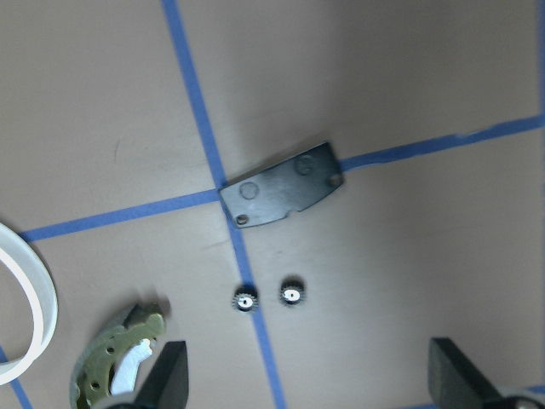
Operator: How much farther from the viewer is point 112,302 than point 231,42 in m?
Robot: About 0.060 meters
